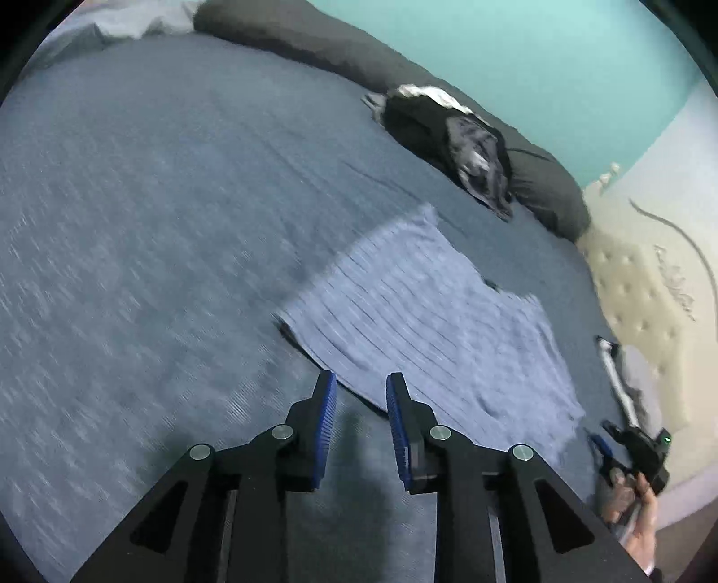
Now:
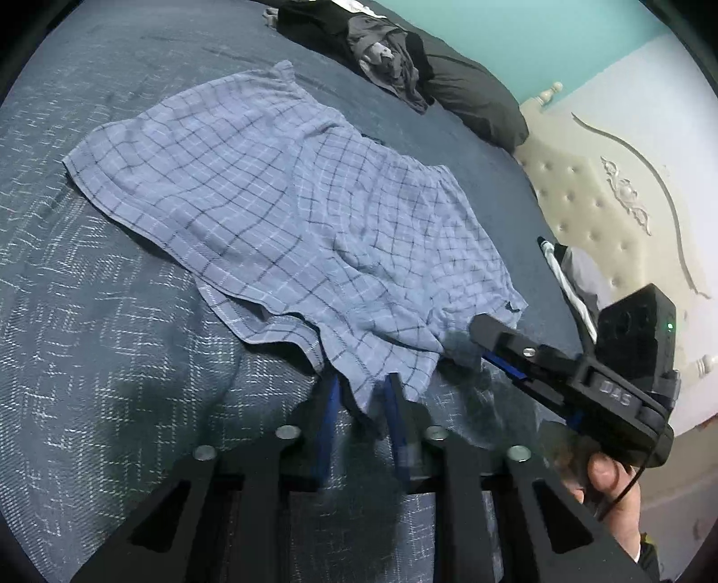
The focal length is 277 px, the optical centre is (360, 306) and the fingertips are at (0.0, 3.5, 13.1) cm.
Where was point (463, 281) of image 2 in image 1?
[545, 405]
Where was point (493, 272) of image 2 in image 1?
[564, 392]
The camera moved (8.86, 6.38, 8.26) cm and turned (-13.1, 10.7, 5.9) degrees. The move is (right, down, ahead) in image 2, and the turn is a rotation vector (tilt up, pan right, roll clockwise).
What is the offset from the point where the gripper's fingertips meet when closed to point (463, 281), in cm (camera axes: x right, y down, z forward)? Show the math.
Match in image 1: (545, 405)
Lens distortion: too large to triangulate
Depth by eye ≈ 26.0 cm
Right of the camera ≈ 10.2 cm
Down from the camera ≈ -2.4 cm
From the fingertips = (right, down, depth) - fingertips = (10.2, -2.4, 26.0) - (0.0, 3.5, 13.1) = (10.2, -5.9, 12.9) cm
Would closing now pinch that exact spot? no
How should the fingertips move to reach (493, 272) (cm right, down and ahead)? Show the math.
Match in image 1: (564, 392)
Lens distortion: too large to triangulate
Depth by eye ≈ 30.9 cm
Right of the camera ≈ 16.2 cm
Down from the camera ≈ -4.1 cm
From the fingertips = (right, down, depth) - fingertips = (16.2, -4.1, 30.9) - (0.0, 3.5, 13.1) = (16.2, -7.6, 17.8) cm
Would closing now pinch that exact spot? no
